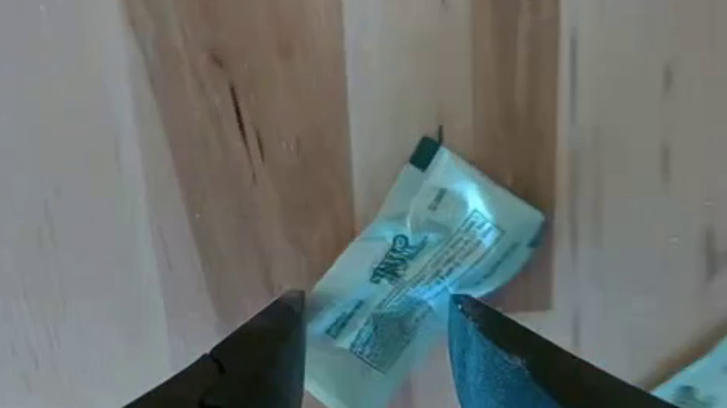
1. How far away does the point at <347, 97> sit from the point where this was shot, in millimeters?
Around 105 millimeters.
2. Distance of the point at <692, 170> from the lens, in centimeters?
It's 11.3 centimeters away.
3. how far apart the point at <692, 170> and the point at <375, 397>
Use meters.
Estimated: 0.087 meters.
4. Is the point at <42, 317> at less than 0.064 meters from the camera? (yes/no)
No
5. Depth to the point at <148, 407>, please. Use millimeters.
I'd estimate 58 millimeters.
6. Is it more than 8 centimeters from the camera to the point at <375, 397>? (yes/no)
Yes
